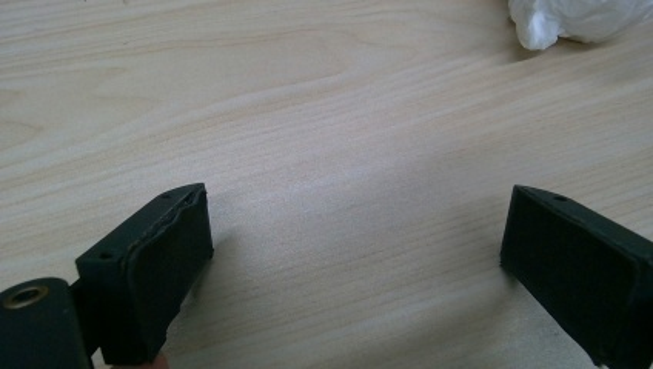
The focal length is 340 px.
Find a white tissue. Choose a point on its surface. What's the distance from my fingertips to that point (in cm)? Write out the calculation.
Where the fingertips would meet: at (355, 206), depth ≈ 11.4 cm
White tissue: at (589, 20), depth ≈ 12.3 cm
Ahead = object depth - fingertip depth = 12.3 - 11.4 = 0.9 cm
Right of the fingertips ≈ 8.8 cm
Down from the fingertips ≈ -6.9 cm
Straight-line distance = √(ahead² + right² + down²) = √(0.9² + 8.8² + (-6.9)²) = 11.2 cm
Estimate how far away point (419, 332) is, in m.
0.09
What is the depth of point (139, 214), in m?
0.07
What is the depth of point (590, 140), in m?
0.12
